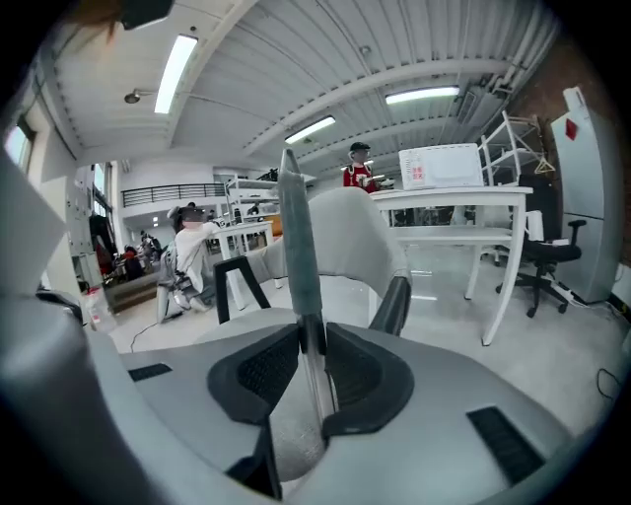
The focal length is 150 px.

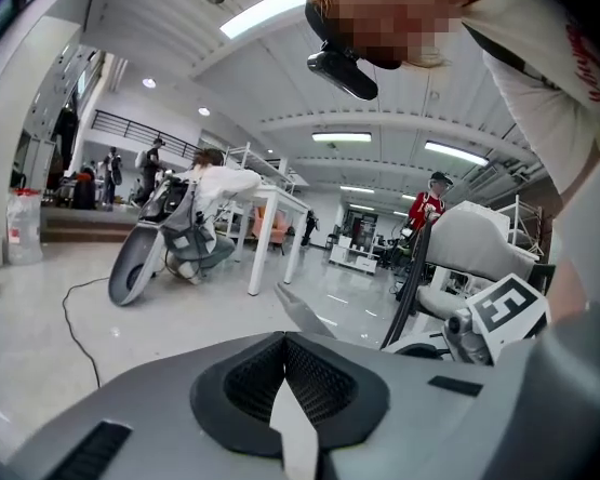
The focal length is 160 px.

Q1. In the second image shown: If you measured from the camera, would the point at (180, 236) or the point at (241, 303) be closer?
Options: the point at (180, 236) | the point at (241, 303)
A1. the point at (180, 236)

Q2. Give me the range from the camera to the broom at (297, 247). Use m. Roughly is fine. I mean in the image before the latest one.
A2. 0.1 meters.

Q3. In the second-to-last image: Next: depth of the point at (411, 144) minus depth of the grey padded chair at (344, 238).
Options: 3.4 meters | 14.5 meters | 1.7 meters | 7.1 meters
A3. 3.4 meters

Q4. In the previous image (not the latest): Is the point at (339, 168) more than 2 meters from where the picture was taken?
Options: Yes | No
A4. Yes

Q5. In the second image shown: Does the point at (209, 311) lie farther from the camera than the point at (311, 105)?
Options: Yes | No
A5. No

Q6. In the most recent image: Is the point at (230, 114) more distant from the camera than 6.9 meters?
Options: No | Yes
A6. No

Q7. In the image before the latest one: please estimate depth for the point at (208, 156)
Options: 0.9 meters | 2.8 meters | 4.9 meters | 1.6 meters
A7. 2.8 meters

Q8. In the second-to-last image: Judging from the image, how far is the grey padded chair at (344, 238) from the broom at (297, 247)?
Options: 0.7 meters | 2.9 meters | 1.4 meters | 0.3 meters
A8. 0.3 meters

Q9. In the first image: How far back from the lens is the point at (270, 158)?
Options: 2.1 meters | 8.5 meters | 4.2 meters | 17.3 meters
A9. 4.2 meters

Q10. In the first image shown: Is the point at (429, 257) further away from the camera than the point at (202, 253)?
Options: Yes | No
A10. Yes

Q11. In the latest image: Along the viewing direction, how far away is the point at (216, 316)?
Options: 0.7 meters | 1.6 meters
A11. 0.7 meters

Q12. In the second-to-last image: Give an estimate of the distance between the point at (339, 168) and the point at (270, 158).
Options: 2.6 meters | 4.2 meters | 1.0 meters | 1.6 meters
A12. 2.6 meters

